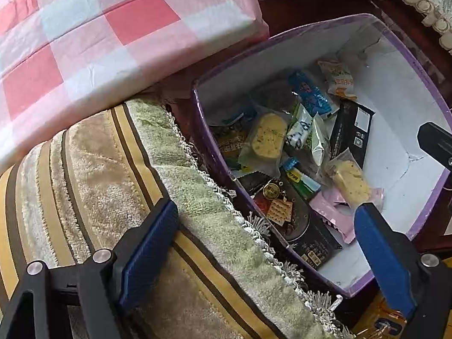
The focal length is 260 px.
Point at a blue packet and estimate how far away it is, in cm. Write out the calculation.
Pixel: (313, 99)
Opposite edges: (293, 72), (324, 114)
Size in the image = √((324 − 293)² + (114 − 72)²) = 52 px
True size ≈ 7.2 cm
Depth = focal length × true size ÷ size in the image = 260 × 7.2 ÷ 52 = 36.0 cm
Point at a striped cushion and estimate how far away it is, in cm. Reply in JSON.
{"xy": [226, 317], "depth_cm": 8.6}
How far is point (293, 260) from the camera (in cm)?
18.5
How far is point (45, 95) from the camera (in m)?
0.147
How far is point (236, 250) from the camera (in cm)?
11.4
